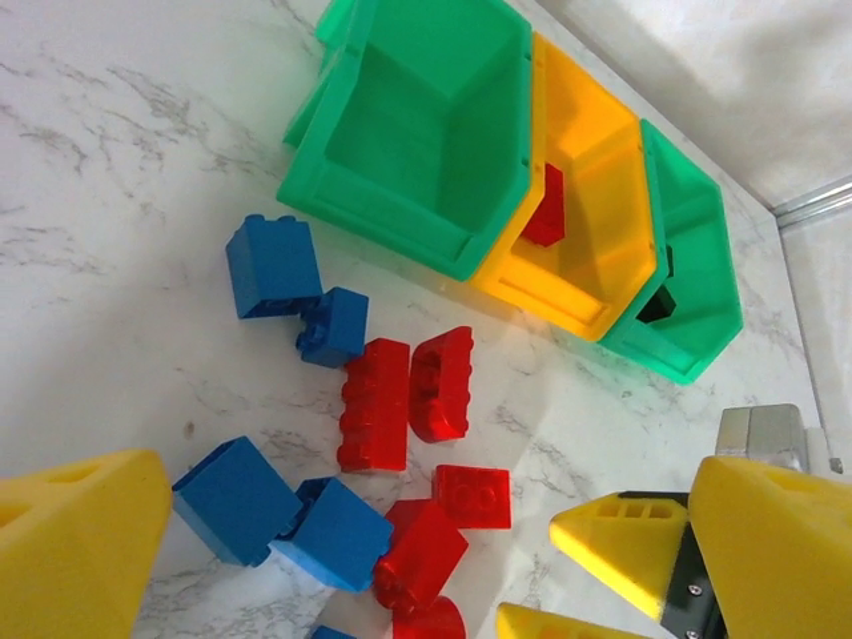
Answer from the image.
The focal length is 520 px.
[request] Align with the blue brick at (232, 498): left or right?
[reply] left
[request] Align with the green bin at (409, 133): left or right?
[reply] left
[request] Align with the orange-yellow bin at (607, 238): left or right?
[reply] right
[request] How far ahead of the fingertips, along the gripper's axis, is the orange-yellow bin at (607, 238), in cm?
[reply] 29.8 centimeters
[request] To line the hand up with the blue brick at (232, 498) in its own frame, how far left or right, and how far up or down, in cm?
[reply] left: 7.6 centimeters, down: 8.6 centimeters
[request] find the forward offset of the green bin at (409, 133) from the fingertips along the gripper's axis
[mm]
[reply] 308 millimeters
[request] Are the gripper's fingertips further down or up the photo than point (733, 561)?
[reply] up
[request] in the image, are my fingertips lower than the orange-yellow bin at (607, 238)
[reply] yes
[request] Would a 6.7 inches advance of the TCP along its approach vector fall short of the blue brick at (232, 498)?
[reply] no
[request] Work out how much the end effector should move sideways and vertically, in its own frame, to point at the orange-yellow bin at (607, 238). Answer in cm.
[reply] right: 13.0 centimeters, down: 6.7 centimeters
